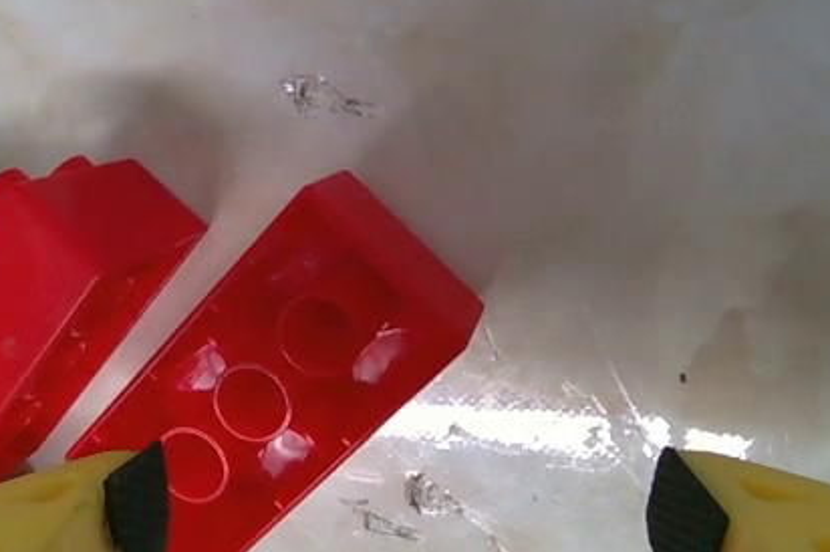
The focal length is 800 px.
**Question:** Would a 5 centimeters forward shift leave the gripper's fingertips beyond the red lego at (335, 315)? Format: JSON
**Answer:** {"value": true}

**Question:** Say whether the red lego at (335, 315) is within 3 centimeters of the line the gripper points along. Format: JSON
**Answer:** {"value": true}

